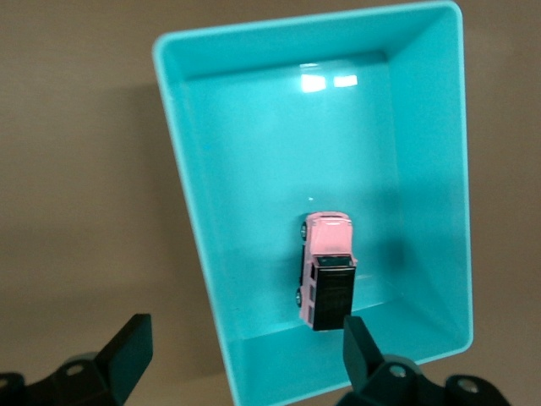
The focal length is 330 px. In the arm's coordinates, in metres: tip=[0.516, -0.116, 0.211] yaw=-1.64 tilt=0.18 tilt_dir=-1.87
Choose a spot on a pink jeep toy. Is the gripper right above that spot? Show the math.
Pink jeep toy: at (327, 270)
Spot straight below the gripper: (229, 231)
Offset right in the picture ≈ 0.097 m
Offset up in the picture ≈ -0.035 m
Picture right, in the arm's axes = (cos(yaw), sin(yaw)) = (cos(-1.64), sin(-1.64)) = (-0.069, -0.998)
Picture up, in the arm's axes = (-sin(yaw), cos(yaw)) = (0.998, -0.069)
Move = offset right × picture right + offset up × picture up = 0.097 × (-0.069, -0.998) + (-0.035) × (0.998, -0.069) = (-0.042, -0.094) m
Goal = tip + move = (0.516, -0.116) + (-0.042, -0.094) = (0.474, -0.210) m
Distance to move = √((-0.042)² + (-0.094)²) = 0.103 m
Lined up (within 0.02 m)? 0.103 ≥ 0.02, so no
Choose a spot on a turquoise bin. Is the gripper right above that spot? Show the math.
Turquoise bin: at (299, 116)
Spot straight below the gripper: (229, 231)
Offset right in the picture ≈ 0.079 m
Offset up in the picture ≈ 0.123 m
Picture right, in the arm's axes = (cos(yaw), sin(yaw)) = (cos(-1.64), sin(-1.64)) = (-0.069, -0.998)
Picture up, in the arm's axes = (-sin(yaw), cos(yaw)) = (0.998, -0.069)
Move = offset right × picture right + offset up × picture up = 0.079 × (-0.069, -0.998) + 0.123 × (0.998, -0.069) = (0.117, -0.087) m
Goal = tip + move = (0.516, -0.116) + (0.117, -0.087) = (0.633, -0.203) m
Distance to move = √(0.117² + (-0.087)²) = 0.146 m
Lined up (within 0.02 m)? 0.146 ≥ 0.02, so no
